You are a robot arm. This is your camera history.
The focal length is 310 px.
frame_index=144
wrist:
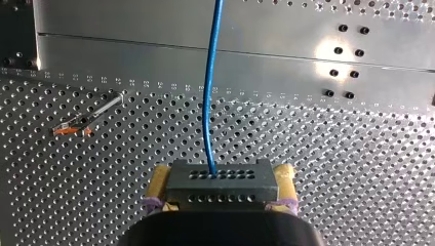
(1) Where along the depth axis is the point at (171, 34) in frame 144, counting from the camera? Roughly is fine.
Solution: 0.42 meters.
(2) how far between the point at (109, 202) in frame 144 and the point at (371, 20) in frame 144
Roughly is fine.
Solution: 0.47 meters.
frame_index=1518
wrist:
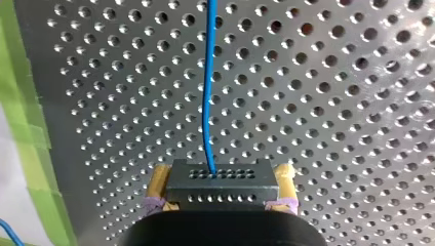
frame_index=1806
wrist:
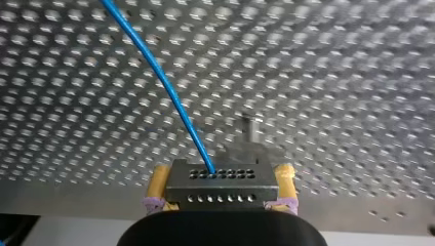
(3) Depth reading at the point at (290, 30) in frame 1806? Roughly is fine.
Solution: 0.24 meters.
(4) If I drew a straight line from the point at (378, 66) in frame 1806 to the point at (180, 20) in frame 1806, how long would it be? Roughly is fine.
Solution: 0.16 meters.
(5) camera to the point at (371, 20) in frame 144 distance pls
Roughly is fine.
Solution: 0.42 meters.
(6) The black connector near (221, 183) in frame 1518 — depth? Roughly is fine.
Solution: 0.11 meters.
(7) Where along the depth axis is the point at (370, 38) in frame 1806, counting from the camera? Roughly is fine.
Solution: 0.24 meters.
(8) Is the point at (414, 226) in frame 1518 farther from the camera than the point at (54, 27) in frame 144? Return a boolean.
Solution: False
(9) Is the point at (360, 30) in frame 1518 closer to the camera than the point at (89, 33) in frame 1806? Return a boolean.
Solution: True
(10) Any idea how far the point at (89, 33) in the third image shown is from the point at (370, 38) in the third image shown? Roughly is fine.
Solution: 0.23 meters.
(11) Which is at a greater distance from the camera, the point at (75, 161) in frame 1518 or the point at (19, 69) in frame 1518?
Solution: The point at (75, 161) in frame 1518.
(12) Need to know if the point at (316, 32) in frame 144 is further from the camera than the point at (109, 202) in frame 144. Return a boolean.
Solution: False
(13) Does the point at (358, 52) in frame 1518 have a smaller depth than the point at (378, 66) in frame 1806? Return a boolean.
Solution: True
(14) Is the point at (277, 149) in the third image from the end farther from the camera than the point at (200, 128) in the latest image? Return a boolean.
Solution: True
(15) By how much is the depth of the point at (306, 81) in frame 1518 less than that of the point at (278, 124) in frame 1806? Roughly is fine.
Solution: 0.07 meters.
